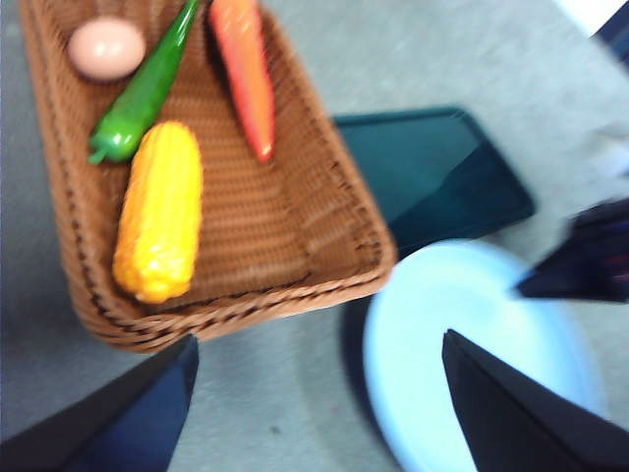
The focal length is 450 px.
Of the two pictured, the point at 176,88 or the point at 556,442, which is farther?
the point at 176,88

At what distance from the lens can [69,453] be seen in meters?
0.07

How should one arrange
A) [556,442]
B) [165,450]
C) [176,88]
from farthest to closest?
[176,88] → [165,450] → [556,442]

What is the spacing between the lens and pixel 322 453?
0.29 m

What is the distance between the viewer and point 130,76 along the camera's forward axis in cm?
36.7

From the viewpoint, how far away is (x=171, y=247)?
25.7 cm

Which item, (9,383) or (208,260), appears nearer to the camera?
(9,383)

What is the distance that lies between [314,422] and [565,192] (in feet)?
1.44

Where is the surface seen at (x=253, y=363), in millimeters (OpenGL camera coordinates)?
(-47, -86, -302)

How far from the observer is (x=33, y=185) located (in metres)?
0.31

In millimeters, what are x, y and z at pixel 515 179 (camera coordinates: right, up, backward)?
(226, 67, -523)

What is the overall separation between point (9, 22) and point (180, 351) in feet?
1.32

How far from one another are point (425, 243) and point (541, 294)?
105mm

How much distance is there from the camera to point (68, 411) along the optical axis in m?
0.08

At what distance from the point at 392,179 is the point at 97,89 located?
0.27 meters

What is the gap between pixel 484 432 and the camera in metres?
0.10

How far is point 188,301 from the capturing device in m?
0.29

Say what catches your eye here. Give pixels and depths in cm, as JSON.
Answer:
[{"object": "basket", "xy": [324, 247], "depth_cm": 34.1}, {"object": "corn", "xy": [159, 210], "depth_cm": 26.6}]
